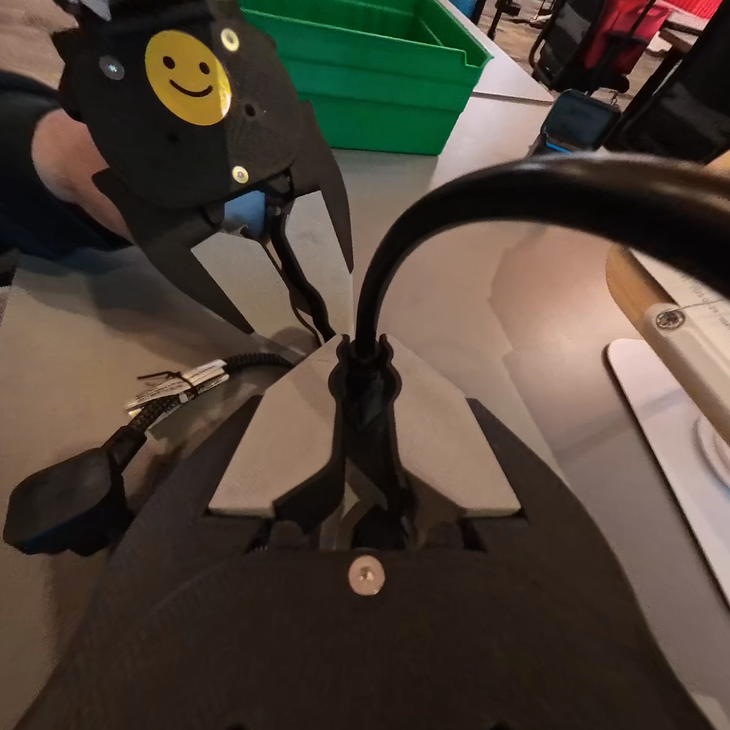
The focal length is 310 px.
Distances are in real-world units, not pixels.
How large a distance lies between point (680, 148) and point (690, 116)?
0.399 feet

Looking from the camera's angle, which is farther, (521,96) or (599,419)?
(521,96)

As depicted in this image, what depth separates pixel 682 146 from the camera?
1448 mm

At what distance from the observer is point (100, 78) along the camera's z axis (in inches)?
3.76

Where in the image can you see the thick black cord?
(494, 189)

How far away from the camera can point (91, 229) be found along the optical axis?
195 mm

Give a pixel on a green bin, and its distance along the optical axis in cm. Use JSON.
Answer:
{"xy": [375, 79], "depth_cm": 30.5}

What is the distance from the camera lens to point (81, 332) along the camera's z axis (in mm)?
198

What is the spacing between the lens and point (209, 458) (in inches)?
2.93

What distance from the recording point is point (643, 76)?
10.209 ft

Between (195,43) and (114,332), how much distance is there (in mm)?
170

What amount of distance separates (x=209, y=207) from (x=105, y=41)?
5.0 centimetres

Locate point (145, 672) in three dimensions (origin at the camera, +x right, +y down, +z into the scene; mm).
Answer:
(-29, 40, 40)

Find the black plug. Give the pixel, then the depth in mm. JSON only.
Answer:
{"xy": [67, 502], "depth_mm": 122}

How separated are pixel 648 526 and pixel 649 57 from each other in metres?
5.51

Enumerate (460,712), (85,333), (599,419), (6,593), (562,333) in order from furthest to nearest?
(562,333)
(599,419)
(85,333)
(6,593)
(460,712)

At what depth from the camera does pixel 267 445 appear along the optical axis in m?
0.08

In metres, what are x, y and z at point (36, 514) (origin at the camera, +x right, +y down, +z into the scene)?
(-0.128, 0.058, 0.119)

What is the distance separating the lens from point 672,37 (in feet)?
5.14

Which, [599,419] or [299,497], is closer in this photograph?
[299,497]
